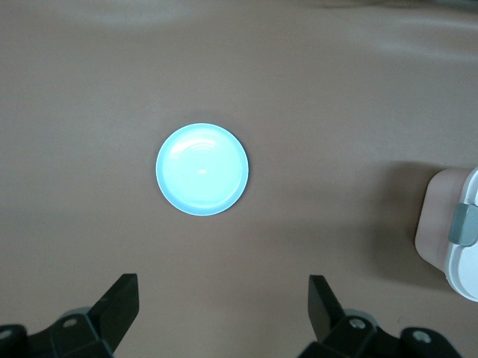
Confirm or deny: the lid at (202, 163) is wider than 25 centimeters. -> No.
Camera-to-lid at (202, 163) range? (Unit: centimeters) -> 59.0 centimeters.
